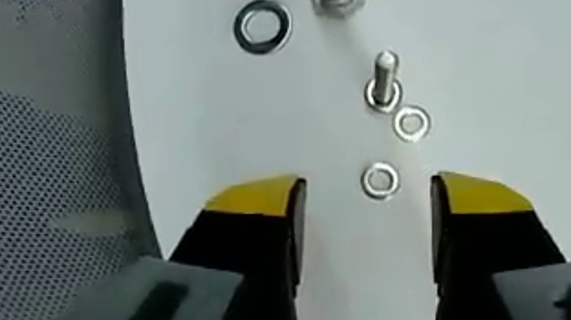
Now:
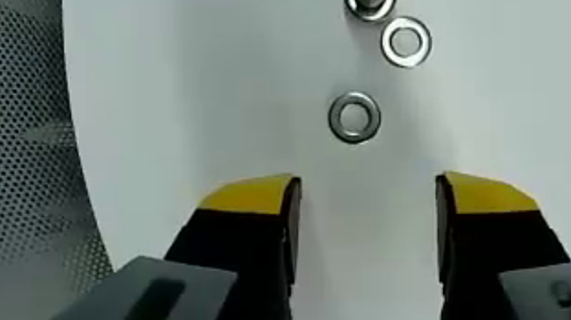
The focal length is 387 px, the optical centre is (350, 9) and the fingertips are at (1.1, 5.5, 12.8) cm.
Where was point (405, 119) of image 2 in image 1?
[416, 179]
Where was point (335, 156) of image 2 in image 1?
[364, 209]
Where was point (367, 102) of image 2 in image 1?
[388, 168]
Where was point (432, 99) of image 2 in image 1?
[435, 162]
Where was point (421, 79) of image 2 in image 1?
[426, 147]
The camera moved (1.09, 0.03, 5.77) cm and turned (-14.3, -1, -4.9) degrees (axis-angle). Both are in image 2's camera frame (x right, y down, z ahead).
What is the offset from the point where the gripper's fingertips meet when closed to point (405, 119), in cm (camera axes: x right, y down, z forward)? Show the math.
Same point in image 1: (416, 179)
Lens distortion: too large to triangulate
Depth ≈ 13.9 cm
Right of the camera ≈ 2.1 cm
Down from the camera ≈ 4.1 cm
From the fingertips = (right, down, depth) - fingertips = (2.1, 4.1, 13.9) - (1.1, 5.5, 12.8) = (1.0, -1.4, 1.1) cm
If I closed now, would that point be between the fingertips? maybe
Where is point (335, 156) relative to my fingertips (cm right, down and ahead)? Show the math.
Same point in image 1: (364, 209)
Lens distortion: too large to triangulate
Depth ≈ 13.7 cm
Right of the camera ≈ -0.5 cm
Down from the camera ≈ 5.5 cm
From the fingertips = (right, down, depth) - fingertips = (-0.5, 5.5, 13.7) - (1.1, 5.5, 12.8) = (-1.6, 0.0, 0.9) cm
If I closed now, would that point be between the fingertips? maybe
